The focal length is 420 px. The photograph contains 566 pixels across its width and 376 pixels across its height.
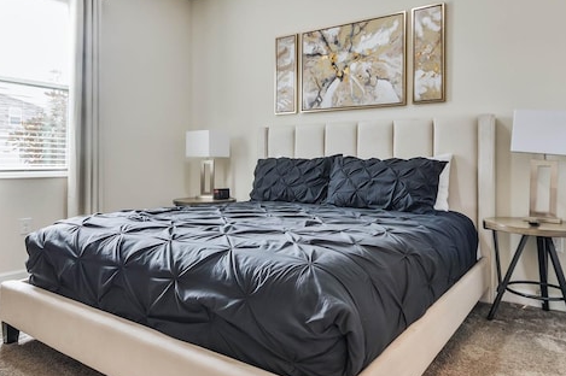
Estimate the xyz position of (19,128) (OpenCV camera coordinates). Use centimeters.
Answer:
(-202, -46, 326)

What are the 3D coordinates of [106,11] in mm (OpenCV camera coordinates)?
(-1593, -1602, 3749)

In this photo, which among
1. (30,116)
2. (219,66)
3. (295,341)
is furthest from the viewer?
(219,66)

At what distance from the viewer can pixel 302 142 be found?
356cm

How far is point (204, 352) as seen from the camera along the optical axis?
1343 millimetres

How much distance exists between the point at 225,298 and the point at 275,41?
3.07m

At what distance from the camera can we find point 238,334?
1.28 meters

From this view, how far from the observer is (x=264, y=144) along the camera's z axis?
151 inches

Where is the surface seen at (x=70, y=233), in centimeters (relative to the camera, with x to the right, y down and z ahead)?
(-96, 20, 195)

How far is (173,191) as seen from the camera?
14.6ft

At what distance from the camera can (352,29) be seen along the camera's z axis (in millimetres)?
3353

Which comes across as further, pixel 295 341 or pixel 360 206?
pixel 360 206

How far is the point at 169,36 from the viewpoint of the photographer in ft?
14.1

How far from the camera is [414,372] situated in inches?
58.5

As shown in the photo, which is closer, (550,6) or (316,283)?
(316,283)

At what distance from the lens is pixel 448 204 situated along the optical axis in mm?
2849

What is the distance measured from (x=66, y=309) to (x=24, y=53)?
7.89ft

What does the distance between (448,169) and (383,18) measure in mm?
1306

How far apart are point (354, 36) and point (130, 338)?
9.13 feet

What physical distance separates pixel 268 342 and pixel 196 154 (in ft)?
9.82

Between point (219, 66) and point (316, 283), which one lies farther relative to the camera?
point (219, 66)

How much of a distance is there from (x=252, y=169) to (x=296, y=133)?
0.66 meters

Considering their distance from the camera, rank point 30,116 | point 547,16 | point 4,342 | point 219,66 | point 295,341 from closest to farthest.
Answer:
1. point 295,341
2. point 4,342
3. point 547,16
4. point 30,116
5. point 219,66
